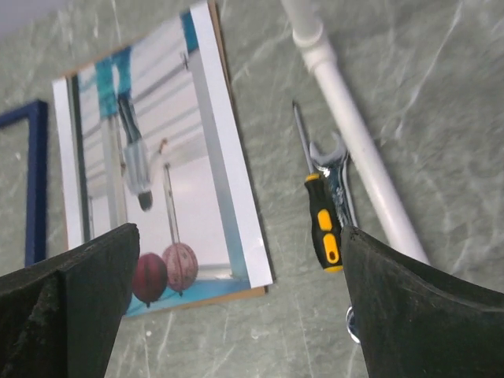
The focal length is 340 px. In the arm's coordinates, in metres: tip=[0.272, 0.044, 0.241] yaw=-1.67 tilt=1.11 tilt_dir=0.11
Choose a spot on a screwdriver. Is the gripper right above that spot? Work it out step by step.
Screwdriver: pixel (327, 228)
Spot straight below the gripper: (329, 244)
Offset right in the image ~ -0.003 m
Offset up in the image ~ 0.016 m
Image right, in the arm's axes = (cos(yaw), sin(yaw)) = (cos(-1.67), sin(-1.67)) = (-0.099, -0.995)
Image up, in the arm's axes = (-sin(yaw), cos(yaw)) = (0.995, -0.099)
Move = offset right * image right + offset up * image up = -0.003 * (-0.099, -0.995) + 0.016 * (0.995, -0.099) = (0.016, 0.001) m
New position = tip + move = (0.272, 0.044) + (0.016, 0.001) = (0.288, 0.045) m
Length of the move = sqrt(0.016**2 + 0.001**2) = 0.016 m
Lined up (within 0.02 m)? 0.016 < 0.02, so yes
